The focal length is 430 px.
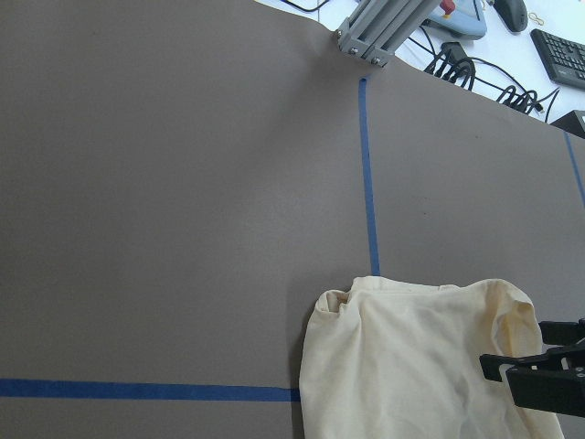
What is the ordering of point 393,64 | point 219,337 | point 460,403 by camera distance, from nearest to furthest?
point 219,337, point 460,403, point 393,64

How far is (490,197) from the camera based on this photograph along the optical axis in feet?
1.738

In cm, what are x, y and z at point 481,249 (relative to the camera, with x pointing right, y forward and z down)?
(21.5, 48.7, 3.1)

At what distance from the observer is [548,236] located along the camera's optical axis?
1.823 feet

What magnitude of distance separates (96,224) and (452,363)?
0.329m

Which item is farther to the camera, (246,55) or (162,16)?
(246,55)

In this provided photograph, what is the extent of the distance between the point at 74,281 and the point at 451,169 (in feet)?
1.379

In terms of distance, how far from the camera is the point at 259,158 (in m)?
0.393

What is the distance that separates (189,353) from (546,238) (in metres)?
0.478

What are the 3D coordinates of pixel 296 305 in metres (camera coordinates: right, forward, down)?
(0.003, 0.355, 0.070)

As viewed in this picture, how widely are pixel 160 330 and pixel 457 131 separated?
0.439 m

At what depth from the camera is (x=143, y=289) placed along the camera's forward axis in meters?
0.305

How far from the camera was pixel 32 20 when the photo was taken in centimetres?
34.3

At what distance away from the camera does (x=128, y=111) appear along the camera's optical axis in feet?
1.154

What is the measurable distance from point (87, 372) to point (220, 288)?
4.17 inches

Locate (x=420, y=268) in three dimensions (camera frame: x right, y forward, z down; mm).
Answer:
(130, 433, 47)

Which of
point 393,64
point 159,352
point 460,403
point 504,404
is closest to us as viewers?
point 159,352

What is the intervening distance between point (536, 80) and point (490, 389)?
76.1cm

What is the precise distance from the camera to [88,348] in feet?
0.905

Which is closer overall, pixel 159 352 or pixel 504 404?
pixel 159 352

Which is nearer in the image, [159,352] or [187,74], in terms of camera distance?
[159,352]

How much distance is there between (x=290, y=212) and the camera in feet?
1.268

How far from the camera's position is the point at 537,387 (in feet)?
1.038
